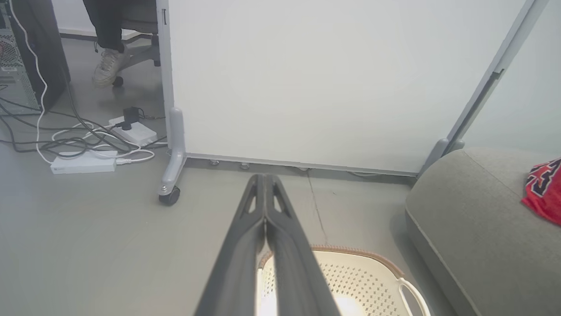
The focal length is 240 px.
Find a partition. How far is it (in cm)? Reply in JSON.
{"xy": [322, 69], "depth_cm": 70.5}
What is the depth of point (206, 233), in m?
0.69
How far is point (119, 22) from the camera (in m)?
1.23
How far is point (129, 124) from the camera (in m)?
1.03
